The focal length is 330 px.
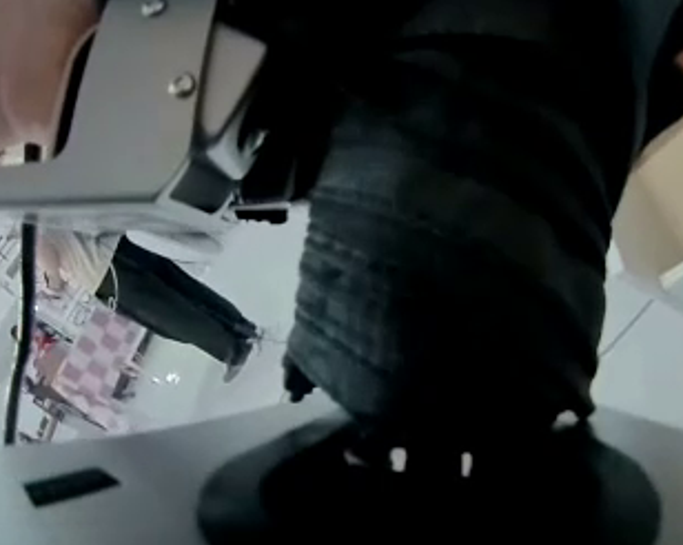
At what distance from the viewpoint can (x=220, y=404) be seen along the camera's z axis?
1895mm

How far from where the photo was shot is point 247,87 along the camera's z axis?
0.266 ft

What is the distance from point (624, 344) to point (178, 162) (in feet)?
2.728

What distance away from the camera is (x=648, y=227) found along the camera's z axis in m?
0.240

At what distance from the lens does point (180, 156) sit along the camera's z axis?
7.7 cm

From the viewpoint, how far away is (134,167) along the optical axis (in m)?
0.076

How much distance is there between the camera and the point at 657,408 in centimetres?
46.0

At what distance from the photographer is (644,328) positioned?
1.768 ft

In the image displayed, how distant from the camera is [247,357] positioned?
1.899 meters

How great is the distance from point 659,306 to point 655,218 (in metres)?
0.443

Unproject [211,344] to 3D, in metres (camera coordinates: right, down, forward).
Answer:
(-0.614, 0.342, 1.631)

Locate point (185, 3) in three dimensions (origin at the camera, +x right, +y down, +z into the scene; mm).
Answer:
(-45, -66, 70)

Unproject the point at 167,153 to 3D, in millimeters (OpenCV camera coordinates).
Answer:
(-42, -26, 76)

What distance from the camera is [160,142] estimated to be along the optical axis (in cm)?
7.5

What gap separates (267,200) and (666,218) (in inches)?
16.43
